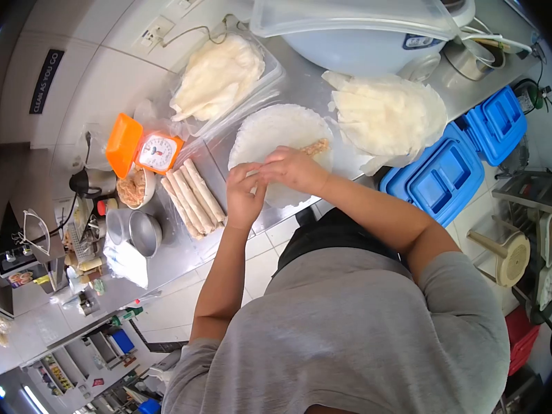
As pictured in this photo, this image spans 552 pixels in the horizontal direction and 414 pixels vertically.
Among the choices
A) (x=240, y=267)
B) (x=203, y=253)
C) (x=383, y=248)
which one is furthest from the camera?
(x=203, y=253)

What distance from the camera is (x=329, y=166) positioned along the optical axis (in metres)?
0.462

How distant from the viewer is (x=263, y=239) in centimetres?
148.6

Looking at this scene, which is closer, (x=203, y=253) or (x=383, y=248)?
(x=383, y=248)

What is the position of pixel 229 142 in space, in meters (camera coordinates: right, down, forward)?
(-0.120, -0.169, 0.528)

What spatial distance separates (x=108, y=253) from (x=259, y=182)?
87.3cm

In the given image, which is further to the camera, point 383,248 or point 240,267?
point 240,267

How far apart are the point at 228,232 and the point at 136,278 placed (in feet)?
2.267

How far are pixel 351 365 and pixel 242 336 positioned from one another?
0.123m

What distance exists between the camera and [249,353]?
18.0 centimetres

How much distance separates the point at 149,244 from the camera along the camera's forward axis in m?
0.596

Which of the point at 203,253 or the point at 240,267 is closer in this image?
the point at 240,267

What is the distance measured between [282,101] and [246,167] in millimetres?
199

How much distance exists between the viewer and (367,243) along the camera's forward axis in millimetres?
346

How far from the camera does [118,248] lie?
736 millimetres

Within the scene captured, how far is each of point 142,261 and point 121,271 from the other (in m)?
0.194

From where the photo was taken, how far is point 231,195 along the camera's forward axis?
1.314ft

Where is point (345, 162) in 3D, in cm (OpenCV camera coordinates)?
(15.6, -10.0, 45.1)

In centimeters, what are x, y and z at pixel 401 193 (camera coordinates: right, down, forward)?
(43.6, -5.1, 64.2)

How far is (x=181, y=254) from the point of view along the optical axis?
25.26 inches

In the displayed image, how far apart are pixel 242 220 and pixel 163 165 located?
1.208 feet

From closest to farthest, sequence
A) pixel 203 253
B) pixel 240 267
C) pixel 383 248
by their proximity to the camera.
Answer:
pixel 383 248
pixel 240 267
pixel 203 253

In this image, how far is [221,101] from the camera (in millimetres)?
464
